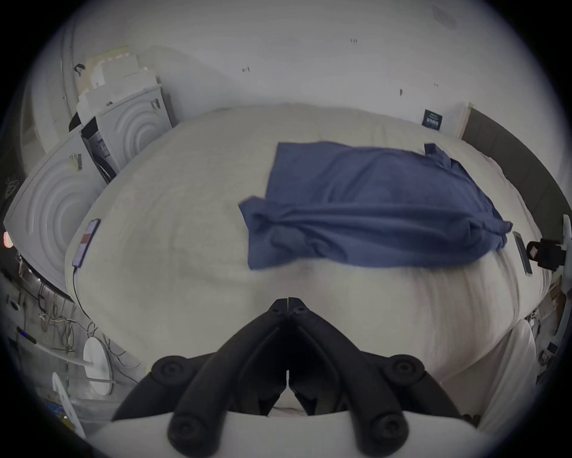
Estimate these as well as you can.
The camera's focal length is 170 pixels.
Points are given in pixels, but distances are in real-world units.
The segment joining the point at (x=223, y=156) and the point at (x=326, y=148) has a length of 26 cm.
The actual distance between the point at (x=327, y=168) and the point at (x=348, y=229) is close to 16 cm.
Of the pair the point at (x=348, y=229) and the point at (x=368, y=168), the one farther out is the point at (x=368, y=168).
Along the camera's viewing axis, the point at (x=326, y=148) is 39 cm out.
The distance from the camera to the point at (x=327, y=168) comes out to 33 cm.
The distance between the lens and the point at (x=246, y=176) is 33 cm.
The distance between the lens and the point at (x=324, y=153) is 37 cm.
